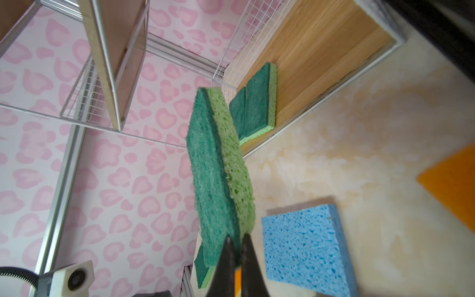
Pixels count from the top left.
**Question:** Imagine walking toward the camera from a point far beyond both objects along its line of sight. Which would you reach first, the light blue sponge located at (305,250) or the green sponge located at (238,178)?
**Answer:** The light blue sponge

**Question:** Which statement about distance from the camera is true: the light blue sponge located at (305,250) is nearer or the green sponge located at (238,178) is nearer?
**Answer:** The green sponge is nearer

